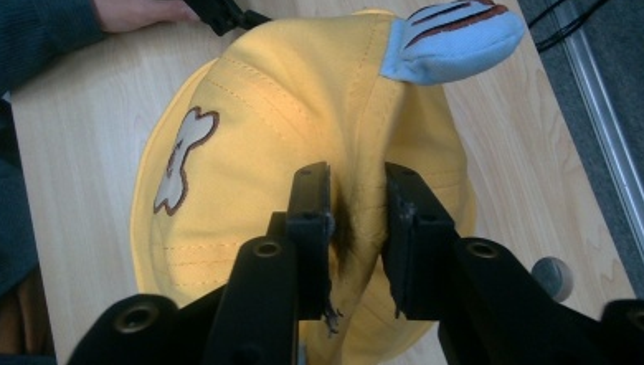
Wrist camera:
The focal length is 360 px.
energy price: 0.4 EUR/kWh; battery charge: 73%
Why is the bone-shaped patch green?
The bone-shaped patch isn't green; it is whitish with a brown outline.
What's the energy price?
The energy price is 0.4 EUR/kWh.
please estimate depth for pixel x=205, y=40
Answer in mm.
~402 millimetres
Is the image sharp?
It is slightly soft and grainy, but the main objects are clear.
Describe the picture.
A black gripper pinches a yellow fabric hat with a bone-shaped patch and a blue padded flap, above a light wooden table.
